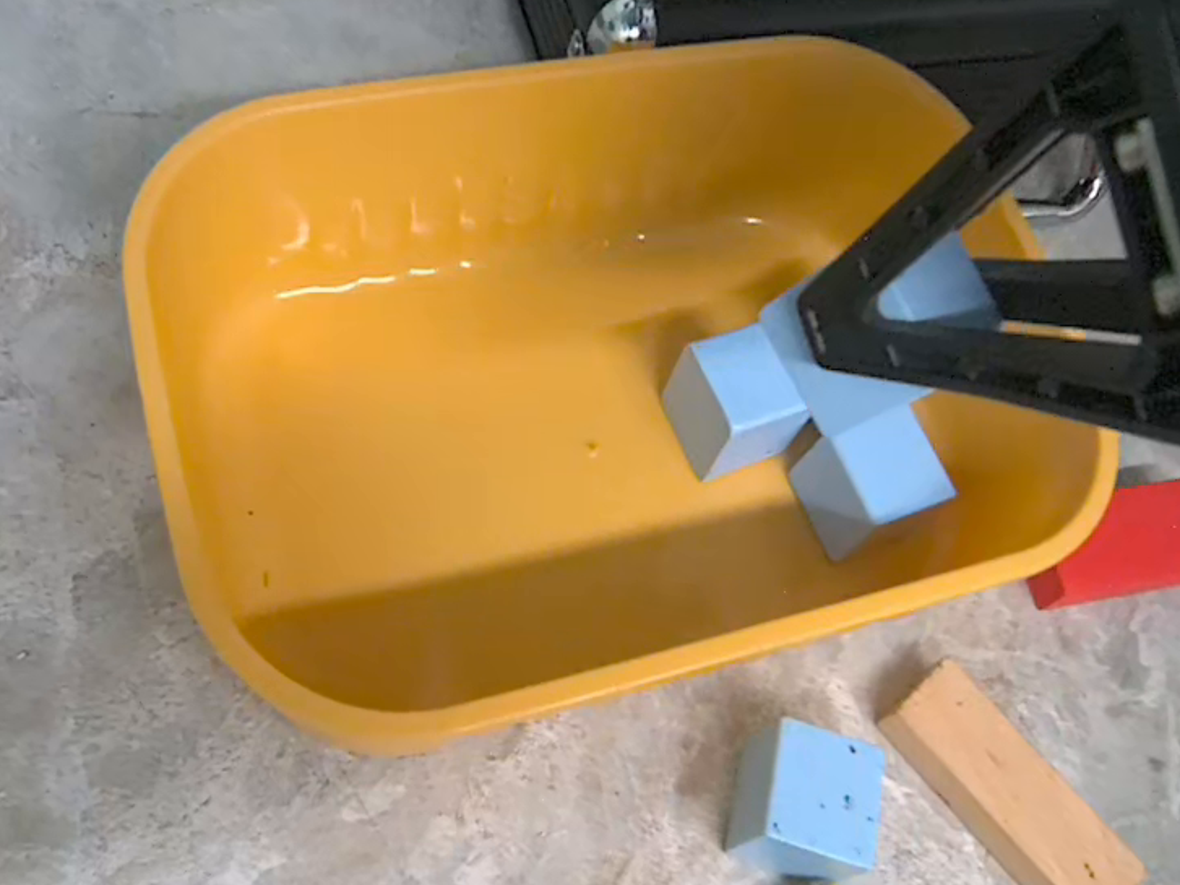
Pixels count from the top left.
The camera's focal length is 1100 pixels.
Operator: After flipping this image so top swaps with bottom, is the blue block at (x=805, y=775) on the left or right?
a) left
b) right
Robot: b) right
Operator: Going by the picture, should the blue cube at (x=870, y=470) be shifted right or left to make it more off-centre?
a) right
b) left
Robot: a) right
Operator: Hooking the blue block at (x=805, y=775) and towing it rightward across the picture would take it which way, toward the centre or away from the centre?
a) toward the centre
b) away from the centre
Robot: b) away from the centre
